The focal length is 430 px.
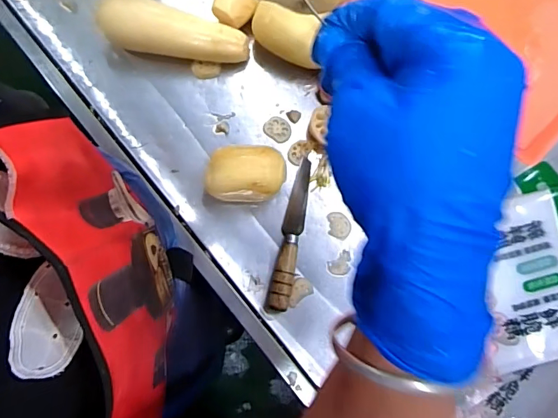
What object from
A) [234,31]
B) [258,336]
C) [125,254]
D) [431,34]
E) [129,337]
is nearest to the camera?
[431,34]

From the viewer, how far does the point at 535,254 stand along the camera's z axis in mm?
580

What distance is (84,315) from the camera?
211mm

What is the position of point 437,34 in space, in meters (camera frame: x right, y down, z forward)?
(0.054, -0.060, 0.148)

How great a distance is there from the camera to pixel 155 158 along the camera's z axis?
1.895 ft

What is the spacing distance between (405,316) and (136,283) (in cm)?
17.7

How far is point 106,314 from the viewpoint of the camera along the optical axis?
0.750ft

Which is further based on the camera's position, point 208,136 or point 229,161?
point 208,136

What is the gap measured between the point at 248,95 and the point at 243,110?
0.025m

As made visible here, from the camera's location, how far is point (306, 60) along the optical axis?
0.583 metres

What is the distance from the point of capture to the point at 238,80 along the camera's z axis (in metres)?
0.614

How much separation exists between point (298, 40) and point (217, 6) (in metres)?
0.124

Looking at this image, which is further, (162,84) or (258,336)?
(162,84)

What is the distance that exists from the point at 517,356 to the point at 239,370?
818 millimetres

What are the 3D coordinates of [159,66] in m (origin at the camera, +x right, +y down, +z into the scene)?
(-0.173, -0.207, 0.601)

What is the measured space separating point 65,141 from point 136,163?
1.024 feet

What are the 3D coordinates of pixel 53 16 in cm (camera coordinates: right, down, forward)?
(-33.3, -28.4, 59.7)

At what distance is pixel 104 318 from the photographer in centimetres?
22.5

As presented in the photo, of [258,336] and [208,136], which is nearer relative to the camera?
[258,336]

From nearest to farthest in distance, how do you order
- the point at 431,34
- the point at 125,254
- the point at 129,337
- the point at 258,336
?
1. the point at 431,34
2. the point at 129,337
3. the point at 125,254
4. the point at 258,336

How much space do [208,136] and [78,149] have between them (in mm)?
325

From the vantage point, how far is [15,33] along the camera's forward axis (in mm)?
551

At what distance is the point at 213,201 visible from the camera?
0.576 meters
